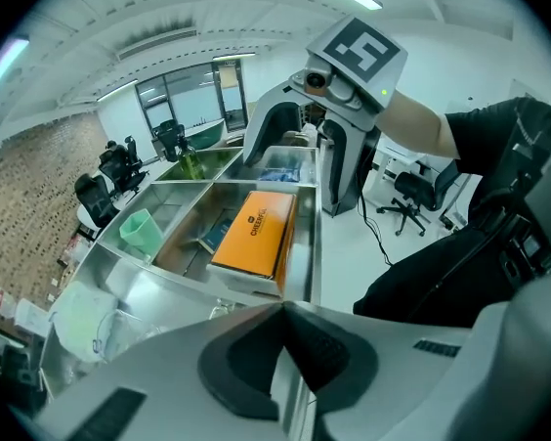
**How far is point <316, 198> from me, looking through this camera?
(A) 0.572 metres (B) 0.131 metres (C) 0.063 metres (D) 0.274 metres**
(D)

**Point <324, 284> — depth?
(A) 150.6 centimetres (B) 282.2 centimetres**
(A)

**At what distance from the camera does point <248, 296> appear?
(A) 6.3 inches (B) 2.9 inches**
(A)

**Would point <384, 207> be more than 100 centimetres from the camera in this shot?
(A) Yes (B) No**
(A)

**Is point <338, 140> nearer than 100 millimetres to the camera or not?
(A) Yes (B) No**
(B)

